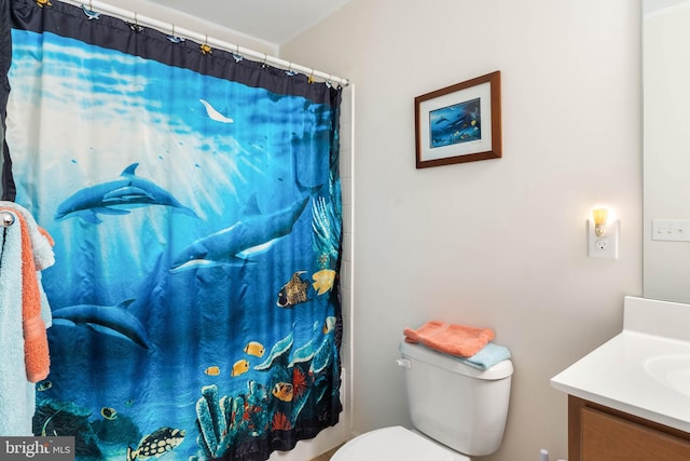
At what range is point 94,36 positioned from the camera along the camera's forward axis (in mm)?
1358

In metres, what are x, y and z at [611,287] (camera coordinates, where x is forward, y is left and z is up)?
(1.17, -0.82, -0.18)

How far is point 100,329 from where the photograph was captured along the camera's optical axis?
1381 mm

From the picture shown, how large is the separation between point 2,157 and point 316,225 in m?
1.22

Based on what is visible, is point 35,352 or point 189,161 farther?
point 189,161

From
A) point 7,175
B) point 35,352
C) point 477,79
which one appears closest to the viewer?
point 35,352

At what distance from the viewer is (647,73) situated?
43.1 inches

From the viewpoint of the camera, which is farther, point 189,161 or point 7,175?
point 189,161

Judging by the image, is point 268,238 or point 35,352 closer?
point 35,352

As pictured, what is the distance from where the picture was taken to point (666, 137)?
1.07m

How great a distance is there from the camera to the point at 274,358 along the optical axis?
180 centimetres

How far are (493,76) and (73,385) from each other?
1.87 metres

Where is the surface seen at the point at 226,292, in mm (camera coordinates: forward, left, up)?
(1655, 514, -268)

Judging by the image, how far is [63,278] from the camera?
1308 mm

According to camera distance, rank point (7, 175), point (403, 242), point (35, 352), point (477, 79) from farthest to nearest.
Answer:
point (403, 242) > point (477, 79) > point (7, 175) > point (35, 352)

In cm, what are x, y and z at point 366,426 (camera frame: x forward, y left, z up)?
(200, -11, -103)

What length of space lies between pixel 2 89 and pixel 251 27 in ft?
4.71

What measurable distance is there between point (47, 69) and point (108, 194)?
446 millimetres

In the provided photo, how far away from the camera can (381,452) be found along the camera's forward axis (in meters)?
1.28

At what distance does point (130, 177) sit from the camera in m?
1.44

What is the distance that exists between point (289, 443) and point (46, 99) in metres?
1.73

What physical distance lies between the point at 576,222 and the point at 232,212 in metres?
1.33

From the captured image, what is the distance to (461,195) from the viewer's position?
1547 mm
